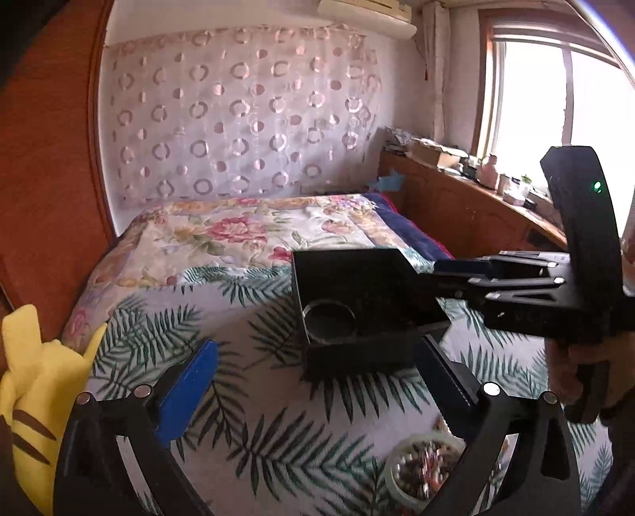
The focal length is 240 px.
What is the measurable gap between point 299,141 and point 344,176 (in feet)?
1.712

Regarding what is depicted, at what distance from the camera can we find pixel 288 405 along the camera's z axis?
177 millimetres

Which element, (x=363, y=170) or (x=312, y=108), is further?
(x=363, y=170)

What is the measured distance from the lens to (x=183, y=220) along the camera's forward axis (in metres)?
1.037

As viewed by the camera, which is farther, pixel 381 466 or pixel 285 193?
pixel 285 193

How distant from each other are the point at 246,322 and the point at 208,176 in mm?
1873

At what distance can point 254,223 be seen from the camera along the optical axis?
109.6 cm

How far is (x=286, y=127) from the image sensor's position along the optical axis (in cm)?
170.9

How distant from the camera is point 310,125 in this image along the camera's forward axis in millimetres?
1749

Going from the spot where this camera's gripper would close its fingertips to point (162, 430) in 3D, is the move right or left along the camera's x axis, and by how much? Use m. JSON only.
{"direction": "left", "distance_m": 0.049}

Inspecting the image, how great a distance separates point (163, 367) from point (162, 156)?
1.960 m

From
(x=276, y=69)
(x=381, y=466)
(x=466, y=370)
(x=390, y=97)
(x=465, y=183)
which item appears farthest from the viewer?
(x=390, y=97)

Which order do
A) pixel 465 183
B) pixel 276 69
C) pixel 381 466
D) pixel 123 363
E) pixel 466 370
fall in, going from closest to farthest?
pixel 466 370, pixel 381 466, pixel 123 363, pixel 465 183, pixel 276 69

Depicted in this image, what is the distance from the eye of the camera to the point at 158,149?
4.735 ft

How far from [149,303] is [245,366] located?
0.523 feet

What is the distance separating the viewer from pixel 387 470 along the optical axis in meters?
0.130

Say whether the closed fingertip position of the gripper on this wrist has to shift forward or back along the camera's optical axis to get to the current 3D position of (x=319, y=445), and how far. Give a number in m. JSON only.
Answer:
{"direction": "forward", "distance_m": 0.019}

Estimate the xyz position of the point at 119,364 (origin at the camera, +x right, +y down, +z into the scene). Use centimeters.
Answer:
(-20.3, 9.7, 17.5)

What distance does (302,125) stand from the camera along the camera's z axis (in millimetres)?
1731

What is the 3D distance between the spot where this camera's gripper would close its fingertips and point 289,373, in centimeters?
9.5

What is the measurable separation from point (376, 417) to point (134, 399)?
0.577 ft

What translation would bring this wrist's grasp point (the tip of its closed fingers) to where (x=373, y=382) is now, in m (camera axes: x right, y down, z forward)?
(0.051, 0.065, 0.068)

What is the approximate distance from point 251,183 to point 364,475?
2050 mm

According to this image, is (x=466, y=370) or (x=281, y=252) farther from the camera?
(x=281, y=252)

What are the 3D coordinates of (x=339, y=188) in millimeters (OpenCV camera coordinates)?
(196, -740, 2123)

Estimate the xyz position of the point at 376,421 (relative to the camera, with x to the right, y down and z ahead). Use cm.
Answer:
(4.8, 12.3, 16.7)

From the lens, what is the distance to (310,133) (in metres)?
1.790
